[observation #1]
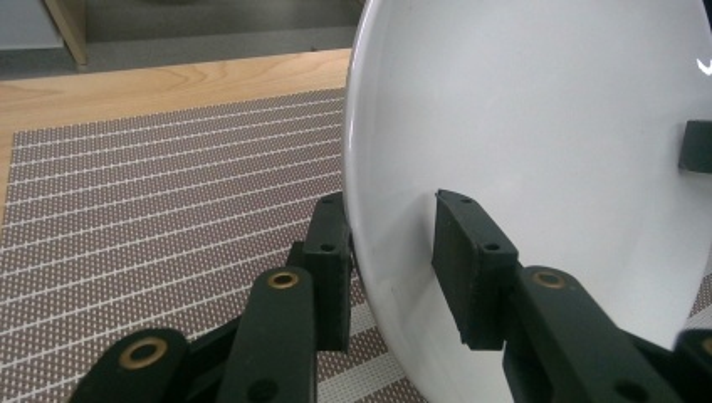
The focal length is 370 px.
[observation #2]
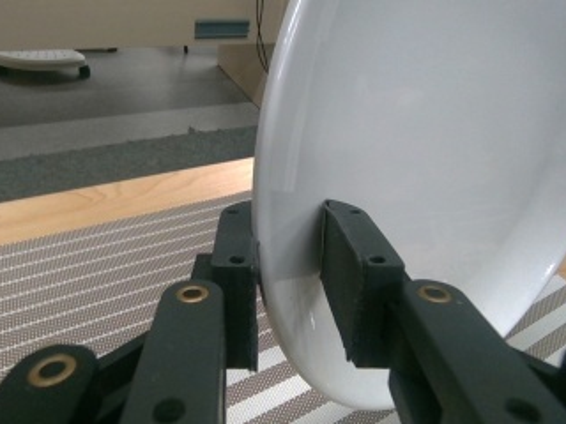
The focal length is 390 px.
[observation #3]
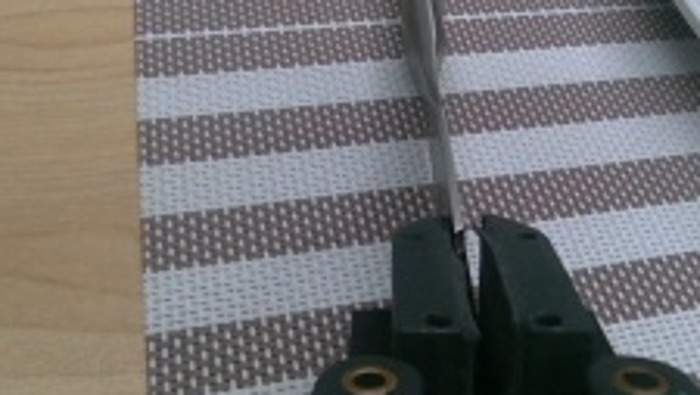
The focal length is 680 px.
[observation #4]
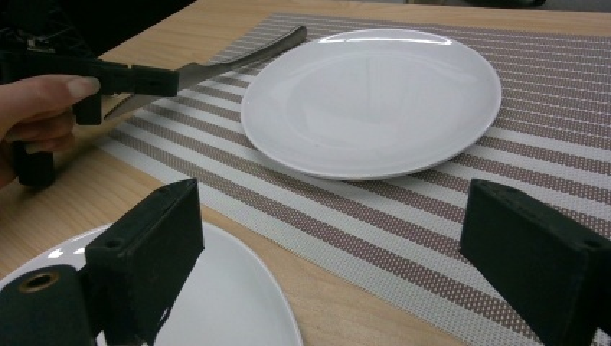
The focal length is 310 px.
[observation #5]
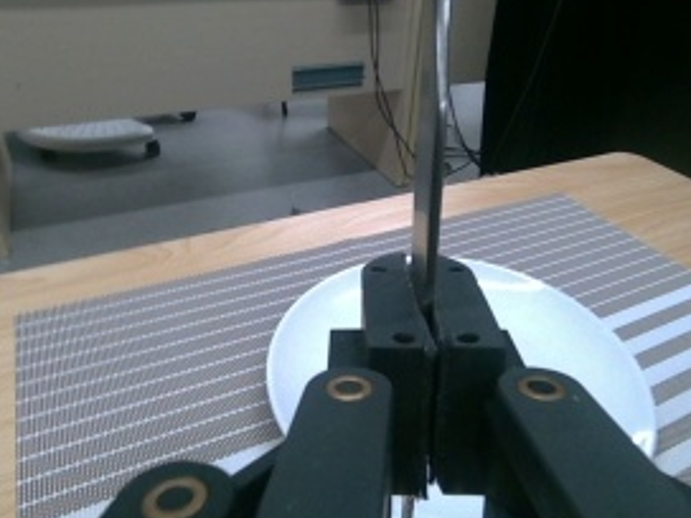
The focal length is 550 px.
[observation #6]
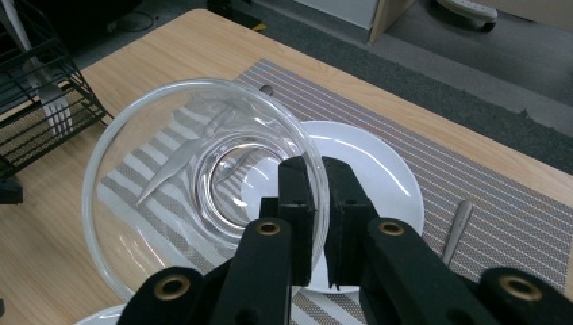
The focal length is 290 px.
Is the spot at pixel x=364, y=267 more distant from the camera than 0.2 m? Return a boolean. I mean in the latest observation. False
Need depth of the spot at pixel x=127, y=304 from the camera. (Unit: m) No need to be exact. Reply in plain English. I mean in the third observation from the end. In camera coordinates, the spot at pixel x=127, y=304 has a depth of 0.06 m.
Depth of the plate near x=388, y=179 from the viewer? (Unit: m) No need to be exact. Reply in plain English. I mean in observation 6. Measured from the camera, the plate near x=388, y=179 is 0.33 m away.
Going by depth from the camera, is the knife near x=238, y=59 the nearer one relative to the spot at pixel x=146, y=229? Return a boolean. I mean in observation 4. False
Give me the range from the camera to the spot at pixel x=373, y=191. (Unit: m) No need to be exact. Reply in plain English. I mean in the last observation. The spot at pixel x=373, y=191 has a depth from the camera of 0.33 m.
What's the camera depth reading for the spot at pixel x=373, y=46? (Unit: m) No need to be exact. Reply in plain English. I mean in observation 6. In camera coordinates, the spot at pixel x=373, y=46 has a depth of 1.47 m.
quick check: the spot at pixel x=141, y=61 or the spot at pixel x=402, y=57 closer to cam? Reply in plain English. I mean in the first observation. Depth-wise, of the spot at pixel x=141, y=61 and the spot at pixel x=402, y=57, the nearer is the spot at pixel x=402, y=57.
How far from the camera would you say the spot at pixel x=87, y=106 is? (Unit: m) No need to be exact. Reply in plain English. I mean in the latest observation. Judging by eye, the spot at pixel x=87, y=106 is 0.37 m from the camera.
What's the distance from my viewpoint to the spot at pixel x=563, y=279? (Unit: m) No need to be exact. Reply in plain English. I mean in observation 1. Relative to the camera, the spot at pixel x=563, y=279 sits at a depth of 0.07 m.
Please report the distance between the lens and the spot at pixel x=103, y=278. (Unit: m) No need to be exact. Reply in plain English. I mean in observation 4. Seen from the camera, the spot at pixel x=103, y=278 lies at a depth of 0.06 m.
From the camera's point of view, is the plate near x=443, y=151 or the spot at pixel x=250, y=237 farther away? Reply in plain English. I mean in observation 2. Of the spot at pixel x=250, y=237 and the plate near x=443, y=151, the camera is farther from the plate near x=443, y=151.
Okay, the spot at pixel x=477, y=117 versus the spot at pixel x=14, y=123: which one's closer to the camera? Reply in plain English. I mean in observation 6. Looking at the spot at pixel x=477, y=117 and the spot at pixel x=14, y=123, what sits nearer the lens is the spot at pixel x=14, y=123.
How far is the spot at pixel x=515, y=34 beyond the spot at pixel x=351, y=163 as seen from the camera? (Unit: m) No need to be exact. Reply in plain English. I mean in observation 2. With the spot at pixel x=351, y=163 set to zero depth, the spot at pixel x=515, y=34 sits at 0.03 m.
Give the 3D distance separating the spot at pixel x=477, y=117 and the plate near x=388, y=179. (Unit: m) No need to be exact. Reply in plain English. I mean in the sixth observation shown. Measured in 3D, the distance from the spot at pixel x=477, y=117 to the plate near x=388, y=179 is 1.13 m.
